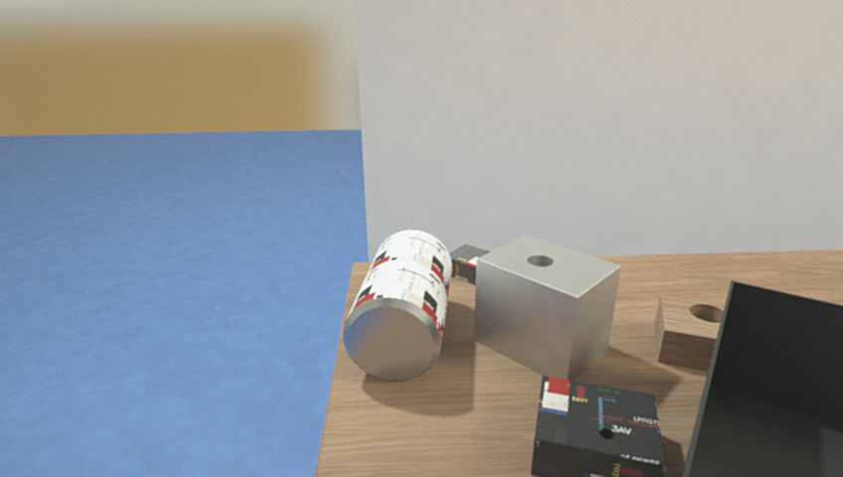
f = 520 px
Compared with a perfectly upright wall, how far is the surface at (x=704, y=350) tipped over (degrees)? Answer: 0
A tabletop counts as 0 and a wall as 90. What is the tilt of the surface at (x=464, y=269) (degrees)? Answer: 89
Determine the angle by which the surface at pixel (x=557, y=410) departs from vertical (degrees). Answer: 90
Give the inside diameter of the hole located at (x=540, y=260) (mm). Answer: 19
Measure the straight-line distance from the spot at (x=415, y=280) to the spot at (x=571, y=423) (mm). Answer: 135
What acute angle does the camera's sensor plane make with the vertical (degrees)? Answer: 24
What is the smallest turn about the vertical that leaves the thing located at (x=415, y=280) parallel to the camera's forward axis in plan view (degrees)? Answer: 7
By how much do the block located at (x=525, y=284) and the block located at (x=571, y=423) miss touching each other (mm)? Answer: 25
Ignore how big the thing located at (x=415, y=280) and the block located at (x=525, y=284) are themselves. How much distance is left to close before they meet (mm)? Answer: 21
